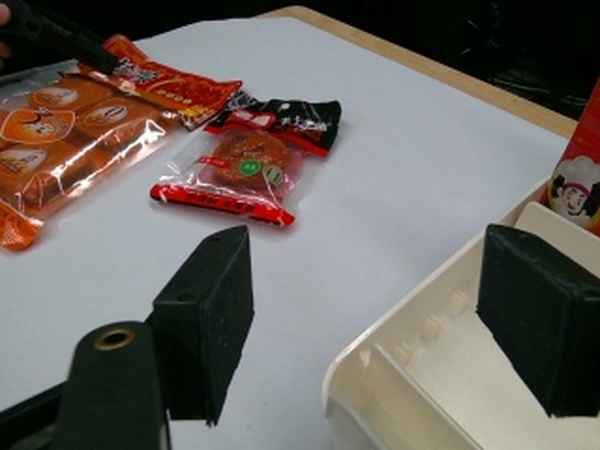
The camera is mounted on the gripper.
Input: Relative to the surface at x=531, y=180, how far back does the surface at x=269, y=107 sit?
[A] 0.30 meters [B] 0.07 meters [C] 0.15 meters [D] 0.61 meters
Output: B
